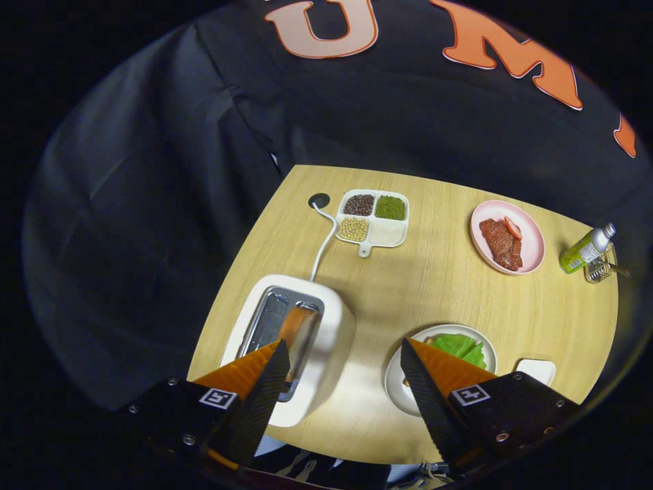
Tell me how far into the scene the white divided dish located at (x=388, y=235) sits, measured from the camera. Measured from the camera, the white divided dish located at (x=388, y=235) is 18.2 in away.
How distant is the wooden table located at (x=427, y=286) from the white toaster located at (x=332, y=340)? Taking depth into account, the white toaster located at (x=332, y=340) and the wooden table located at (x=427, y=286) are 10.1 in apart.
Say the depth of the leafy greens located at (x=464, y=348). The depth of the leafy greens located at (x=464, y=348) is 11.3 in.
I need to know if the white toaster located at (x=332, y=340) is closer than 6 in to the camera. Nope.
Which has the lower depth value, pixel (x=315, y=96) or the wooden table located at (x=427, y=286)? Weighing pixel (x=315, y=96) against the wooden table located at (x=427, y=286) for camera distance, the nearer is the wooden table located at (x=427, y=286).
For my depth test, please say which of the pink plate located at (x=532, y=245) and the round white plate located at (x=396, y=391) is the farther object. Of the pink plate located at (x=532, y=245) and the round white plate located at (x=396, y=391), the more remote from the camera is the pink plate.
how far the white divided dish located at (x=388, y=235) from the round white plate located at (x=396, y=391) Taking depth into account, the white divided dish located at (x=388, y=235) and the round white plate located at (x=396, y=391) are 14.0 in apart.
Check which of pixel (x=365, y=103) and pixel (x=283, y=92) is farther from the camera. Between pixel (x=365, y=103) and pixel (x=283, y=92), the more distant from the lens is pixel (x=283, y=92).
